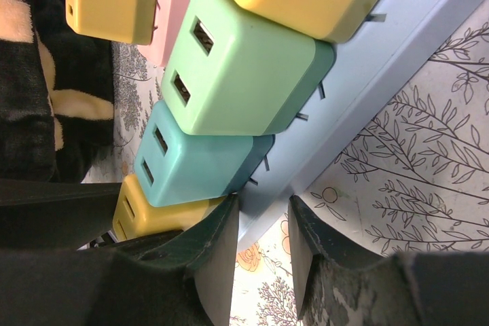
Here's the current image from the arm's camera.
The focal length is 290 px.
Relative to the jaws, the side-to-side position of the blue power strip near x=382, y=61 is 37 millimeters to the right.
